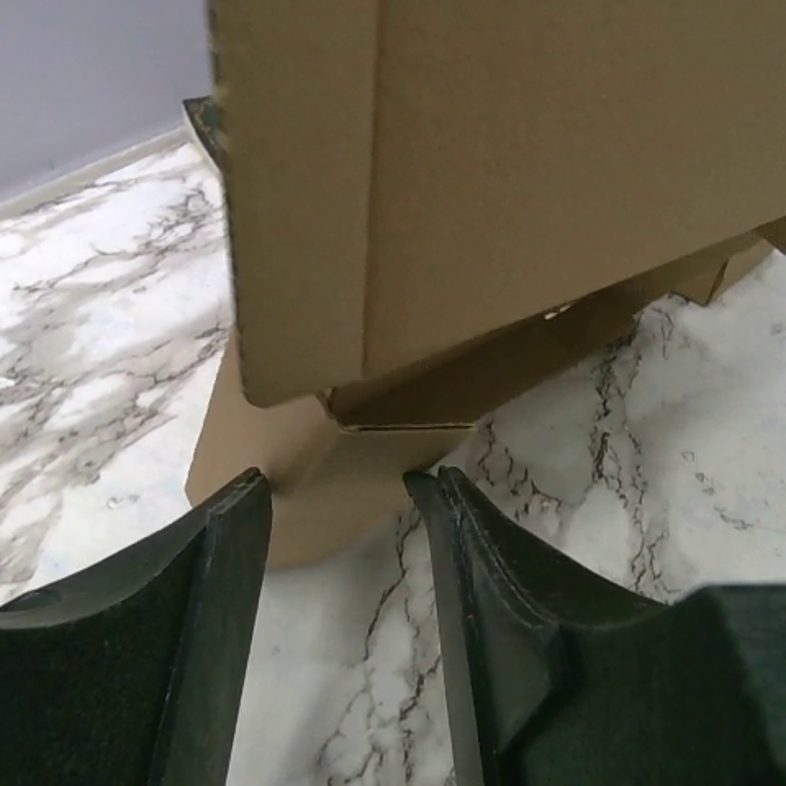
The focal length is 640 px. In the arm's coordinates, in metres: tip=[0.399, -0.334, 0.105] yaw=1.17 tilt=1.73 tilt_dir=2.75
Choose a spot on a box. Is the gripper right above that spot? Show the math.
Box: at (433, 159)
Going straight down, the gripper lands at: (348, 481)
Offset right in the picture ≈ 0.013 m
Offset up in the picture ≈ -0.015 m (as if seen from straight overhead; perspective puts the point's pixel above the landing spot)
Picture right, in the arm's axes = (cos(yaw), sin(yaw)) = (cos(1.17), sin(1.17)) = (0.390, 0.921)
Picture up, in the arm's axes = (-sin(yaw), cos(yaw)) = (-0.921, 0.390)
Move = offset right · picture right + offset up · picture up = 0.013 · (0.390, 0.921) + (-0.015) · (-0.921, 0.390) = (0.019, 0.006) m
New position = tip + move = (0.399, -0.334) + (0.019, 0.006) = (0.418, -0.328) m
Length of the move = √(0.019² + 0.006²) = 0.01992 m
Lined up (within 0.02 m)? 0.01992 < 0.02, so yes
